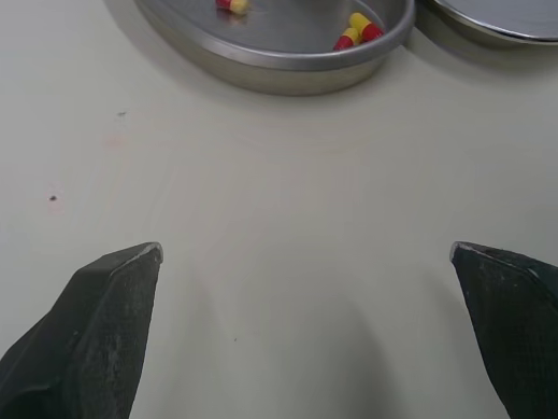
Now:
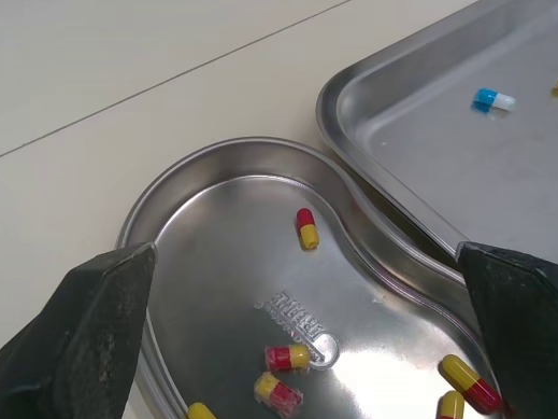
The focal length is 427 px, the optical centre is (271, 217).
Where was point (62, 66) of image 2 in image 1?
out of view
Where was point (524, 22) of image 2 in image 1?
out of view
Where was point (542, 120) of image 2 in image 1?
out of view
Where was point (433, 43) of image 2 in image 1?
out of view
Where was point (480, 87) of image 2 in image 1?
out of view
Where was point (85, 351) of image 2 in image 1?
on the gripper
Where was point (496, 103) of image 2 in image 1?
out of view
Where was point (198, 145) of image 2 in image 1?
out of view
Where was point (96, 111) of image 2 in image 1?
out of view
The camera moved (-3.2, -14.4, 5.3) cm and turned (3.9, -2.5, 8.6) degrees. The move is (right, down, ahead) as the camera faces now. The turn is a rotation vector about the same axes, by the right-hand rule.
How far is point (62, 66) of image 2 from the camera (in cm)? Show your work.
Match in image 1: out of view, so can't triangulate
Depth by eye ≈ 28.0 cm
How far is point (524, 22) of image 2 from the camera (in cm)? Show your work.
Match in image 1: out of view, so can't triangulate
Depth by eye ≈ 28.4 cm
